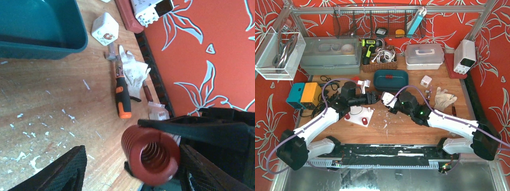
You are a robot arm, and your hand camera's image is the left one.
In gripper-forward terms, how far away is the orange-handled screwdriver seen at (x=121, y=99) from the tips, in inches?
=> About 11.8 inches
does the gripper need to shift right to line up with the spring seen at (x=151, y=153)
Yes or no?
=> Yes
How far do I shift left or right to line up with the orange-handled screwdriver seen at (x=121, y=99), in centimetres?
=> Left: 2.7 centimetres
